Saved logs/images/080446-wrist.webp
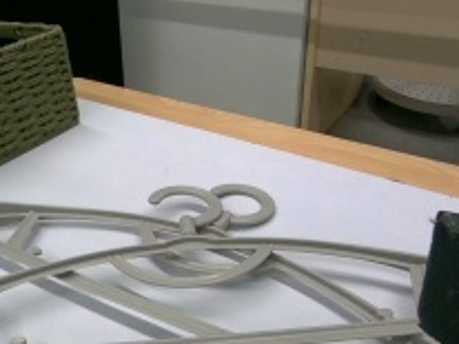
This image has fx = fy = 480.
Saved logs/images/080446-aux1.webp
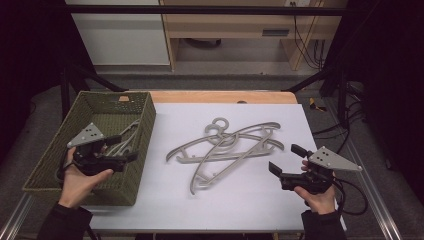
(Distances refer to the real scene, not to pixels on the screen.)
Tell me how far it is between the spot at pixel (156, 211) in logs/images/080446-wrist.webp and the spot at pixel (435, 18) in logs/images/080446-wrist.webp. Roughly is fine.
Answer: 121 centimetres
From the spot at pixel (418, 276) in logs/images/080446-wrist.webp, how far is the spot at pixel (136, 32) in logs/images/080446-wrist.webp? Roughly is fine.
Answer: 166 centimetres
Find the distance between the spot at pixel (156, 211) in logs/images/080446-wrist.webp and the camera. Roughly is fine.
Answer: 43 centimetres
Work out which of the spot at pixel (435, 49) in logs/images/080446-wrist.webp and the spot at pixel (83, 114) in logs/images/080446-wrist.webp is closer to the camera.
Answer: the spot at pixel (83, 114) in logs/images/080446-wrist.webp
